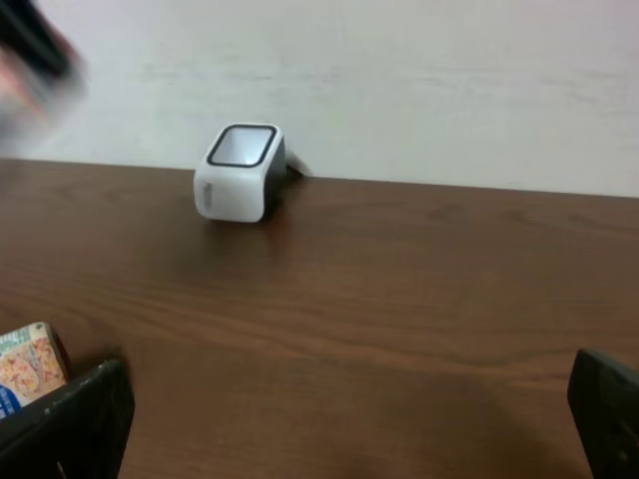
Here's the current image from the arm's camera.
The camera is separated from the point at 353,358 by 0.33 meters.
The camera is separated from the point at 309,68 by 0.57 meters.
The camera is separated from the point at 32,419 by 0.07 meters.
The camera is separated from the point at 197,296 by 0.41 meters.
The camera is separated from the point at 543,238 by 0.46 meters.
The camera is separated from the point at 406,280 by 0.41 meters.
